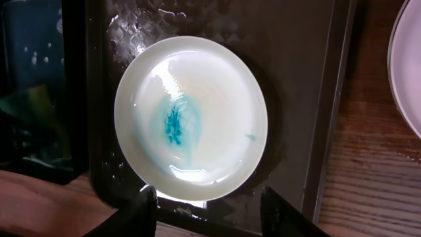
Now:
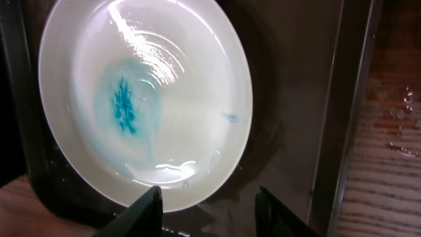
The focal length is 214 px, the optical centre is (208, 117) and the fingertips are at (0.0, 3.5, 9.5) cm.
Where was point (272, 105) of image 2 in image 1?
[279, 130]
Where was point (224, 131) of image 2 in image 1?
[246, 146]
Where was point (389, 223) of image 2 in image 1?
[353, 212]
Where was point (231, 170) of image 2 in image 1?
[249, 174]
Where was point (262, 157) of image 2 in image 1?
[271, 165]
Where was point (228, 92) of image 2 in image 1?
[251, 120]
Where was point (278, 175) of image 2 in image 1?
[281, 178]
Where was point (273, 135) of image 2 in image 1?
[279, 150]
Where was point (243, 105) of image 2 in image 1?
[260, 129]
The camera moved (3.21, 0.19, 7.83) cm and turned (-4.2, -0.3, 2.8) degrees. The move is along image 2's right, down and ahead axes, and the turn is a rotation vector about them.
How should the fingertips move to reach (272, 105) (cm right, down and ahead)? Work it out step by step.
Match in image 1: (279, 130)
Lens distortion: small
With the camera's turn undone = (279, 130) rotated by (4.2, 0.3, -2.8) degrees = (280, 111)
Disparity in x = 280 - 272 = 8 px, too small to triangulate
Estimated depth ≈ 14.8 cm
Right of the camera = (x - centre x) * depth / focal length = (272 - 208) * 14.8 / 214 = 4.4 cm
Down from the camera = (y - centre y) * depth / focal length = (105 - 117) * 14.8 / 214 = -0.8 cm
Offset = (right, down, depth) - fingertips = (4.4, -0.8, 14.8) - (0.0, 3.5, 9.5) = (4.4, -4.3, 5.3) cm
Between the fingers? no
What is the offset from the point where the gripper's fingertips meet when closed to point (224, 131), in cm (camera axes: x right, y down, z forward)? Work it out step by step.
Match in image 1: (246, 146)
Lens distortion: small
With the camera's turn undone = (246, 146) rotated by (4.2, 0.3, -2.8) degrees = (248, 128)
Disparity in x = 248 - 224 = 24 px
Pixels from centre = 248 - 208 = 40 px
Depth = (focal length * move right - pixels from centre * move ahead) / disparity = (214 * 3.21 - 40 * 7.83) / 24 = (686.94 - 313.2) / 24 = 373.74 / 24 = 15.6 cm
Right of the camera = (x - centre x) * depth / focal length = (224 - 208) * 15.6 / 214 = 1.2 cm
Down from the camera = (y - centre y) * depth / focal length = (131 - 117) * 15.6 / 214 = 1.0 cm
Offset = (right, down, depth) - fingertips = (1.2, 1.0, 15.6) - (0.0, 3.5, 9.5) = (1.2, -2.5, 6.1) cm
Between the fingers? no
